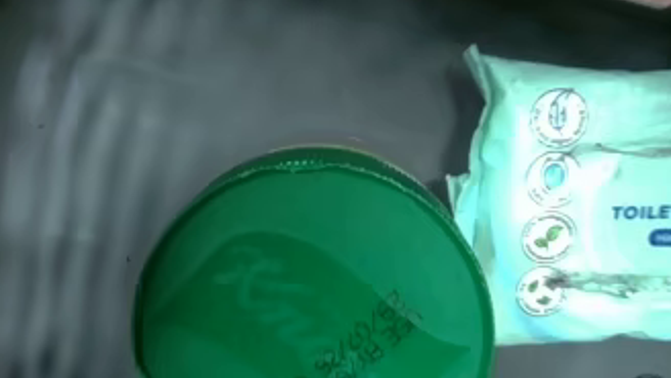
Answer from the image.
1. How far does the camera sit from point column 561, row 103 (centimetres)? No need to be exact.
Roughly 17 centimetres from the viewpoint.
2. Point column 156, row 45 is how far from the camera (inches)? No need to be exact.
Its depth is about 8 inches.
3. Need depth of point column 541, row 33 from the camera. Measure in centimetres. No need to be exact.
Roughly 19 centimetres.
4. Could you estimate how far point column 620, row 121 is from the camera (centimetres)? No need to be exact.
17 centimetres or so.
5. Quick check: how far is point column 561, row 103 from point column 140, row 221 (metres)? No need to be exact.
About 0.12 metres apart.
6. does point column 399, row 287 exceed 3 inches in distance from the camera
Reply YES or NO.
YES.
